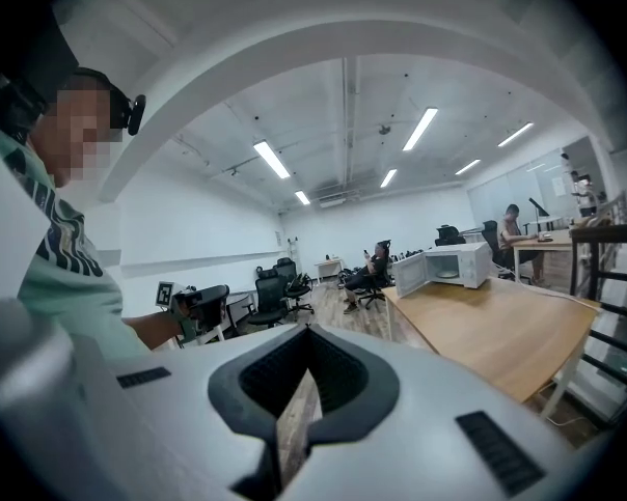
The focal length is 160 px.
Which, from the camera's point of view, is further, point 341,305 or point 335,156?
point 335,156

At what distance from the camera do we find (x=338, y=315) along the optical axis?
2.624 m

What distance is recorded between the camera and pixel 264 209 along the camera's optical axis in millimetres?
5065

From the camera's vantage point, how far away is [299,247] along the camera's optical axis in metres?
6.461

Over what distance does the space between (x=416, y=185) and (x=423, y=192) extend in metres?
0.436

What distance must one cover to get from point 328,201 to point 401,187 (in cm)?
281.8

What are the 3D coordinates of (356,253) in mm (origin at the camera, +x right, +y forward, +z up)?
(1653, 5900, -119)

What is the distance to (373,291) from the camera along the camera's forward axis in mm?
3028

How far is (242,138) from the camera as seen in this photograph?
220.1cm

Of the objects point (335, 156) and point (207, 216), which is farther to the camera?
point (335, 156)

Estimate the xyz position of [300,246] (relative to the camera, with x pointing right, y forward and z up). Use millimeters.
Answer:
(-535, 6448, 172)

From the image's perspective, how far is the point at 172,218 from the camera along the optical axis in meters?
1.883

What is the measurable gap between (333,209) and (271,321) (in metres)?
5.074

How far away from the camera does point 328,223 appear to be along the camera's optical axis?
6.149 meters

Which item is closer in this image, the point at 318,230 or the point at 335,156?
the point at 335,156

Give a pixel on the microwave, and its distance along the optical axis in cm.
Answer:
[450,267], 110.4 cm

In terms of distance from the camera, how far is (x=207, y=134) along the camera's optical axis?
5.985ft

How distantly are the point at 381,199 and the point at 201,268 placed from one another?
19.808 feet
